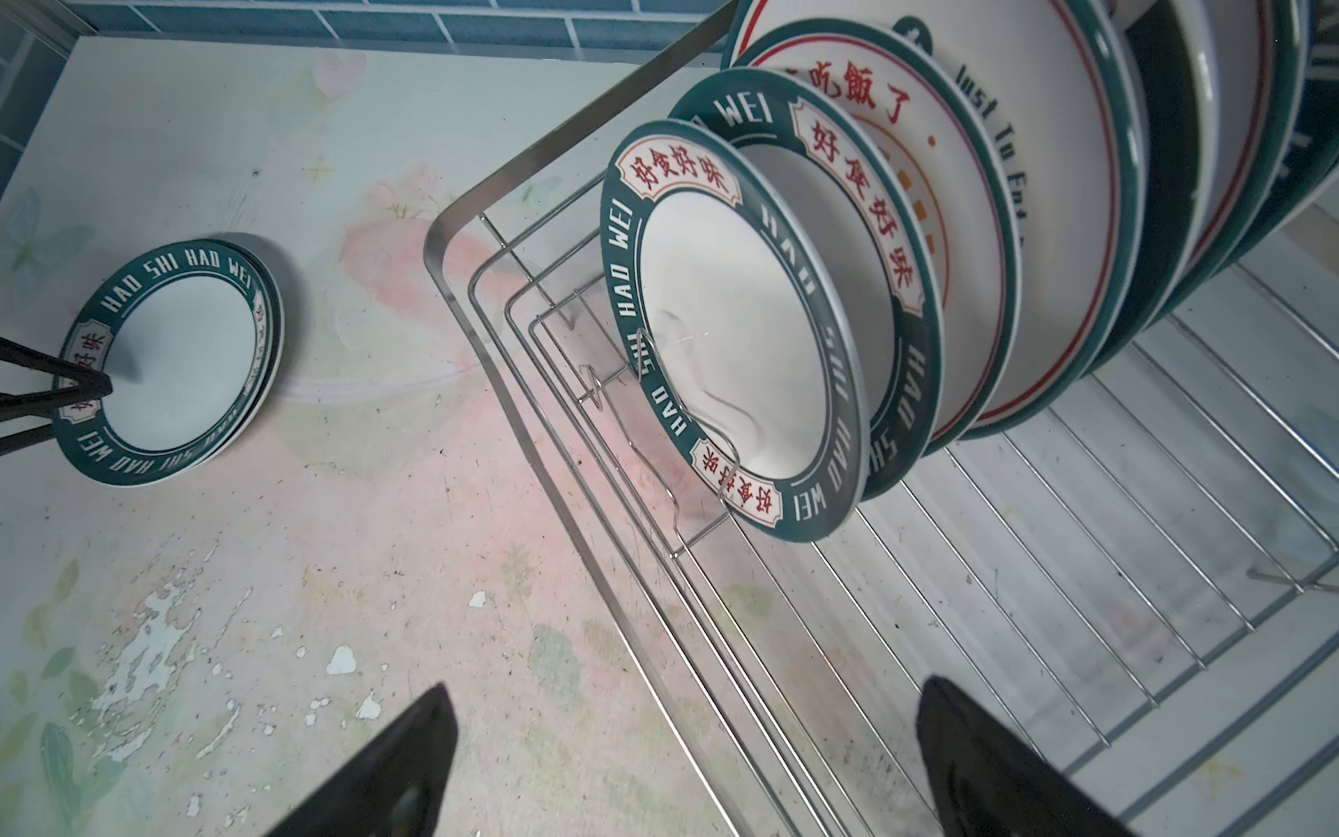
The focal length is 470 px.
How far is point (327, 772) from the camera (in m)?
0.303
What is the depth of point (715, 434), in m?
0.257
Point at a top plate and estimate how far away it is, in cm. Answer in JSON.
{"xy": [1029, 56], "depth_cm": 13.7}
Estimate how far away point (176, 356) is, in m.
0.380
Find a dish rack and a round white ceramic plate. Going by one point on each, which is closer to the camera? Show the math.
Dish rack: at (1090, 565), depth ≈ 27.2 cm
Round white ceramic plate: at (746, 367), depth ≈ 21.9 cm
Comparison: 21.9 < 27.2
Closer to the camera: round white ceramic plate
